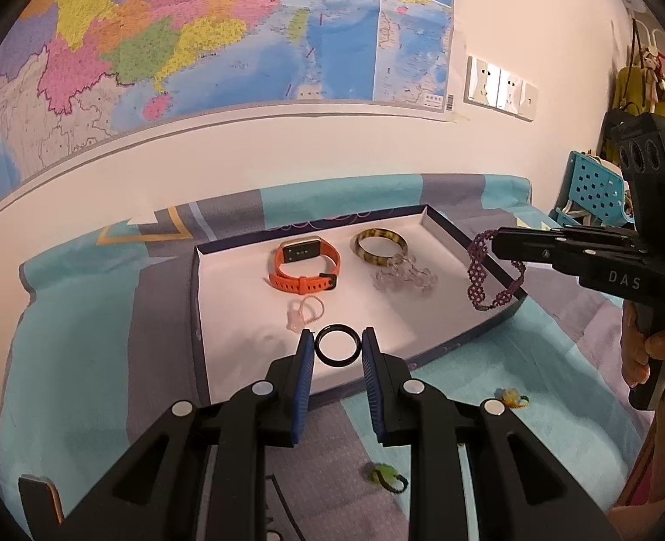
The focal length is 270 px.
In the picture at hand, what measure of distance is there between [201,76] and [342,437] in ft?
1.211

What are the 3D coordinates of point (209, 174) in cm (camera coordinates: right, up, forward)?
(-15.4, 12.0, 29.5)

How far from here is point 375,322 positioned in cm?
23.1

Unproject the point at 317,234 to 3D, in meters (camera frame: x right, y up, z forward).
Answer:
(-0.017, 0.041, 0.304)

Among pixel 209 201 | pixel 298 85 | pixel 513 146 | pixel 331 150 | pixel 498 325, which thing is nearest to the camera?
pixel 498 325

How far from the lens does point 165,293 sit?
239 mm

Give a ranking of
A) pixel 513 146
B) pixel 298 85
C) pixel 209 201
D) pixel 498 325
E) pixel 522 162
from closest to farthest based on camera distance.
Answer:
pixel 498 325
pixel 298 85
pixel 209 201
pixel 513 146
pixel 522 162

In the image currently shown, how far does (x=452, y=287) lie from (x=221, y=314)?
0.765ft

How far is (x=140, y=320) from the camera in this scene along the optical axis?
211 mm

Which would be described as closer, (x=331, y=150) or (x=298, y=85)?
(x=298, y=85)

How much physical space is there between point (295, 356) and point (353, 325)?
132mm

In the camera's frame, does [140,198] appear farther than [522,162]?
No

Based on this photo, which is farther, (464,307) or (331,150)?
(331,150)

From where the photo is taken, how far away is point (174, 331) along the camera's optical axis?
0.207m

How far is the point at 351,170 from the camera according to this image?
0.367m

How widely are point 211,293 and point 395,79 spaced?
1.177ft

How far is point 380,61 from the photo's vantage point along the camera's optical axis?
10.82 inches

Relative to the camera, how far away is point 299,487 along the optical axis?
126 millimetres

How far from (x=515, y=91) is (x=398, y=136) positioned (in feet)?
1.018

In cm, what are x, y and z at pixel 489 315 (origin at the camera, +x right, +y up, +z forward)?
(16.0, -4.6, 23.8)

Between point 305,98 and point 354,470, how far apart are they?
0.372 meters

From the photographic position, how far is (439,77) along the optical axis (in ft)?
1.020

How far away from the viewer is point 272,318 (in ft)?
0.746
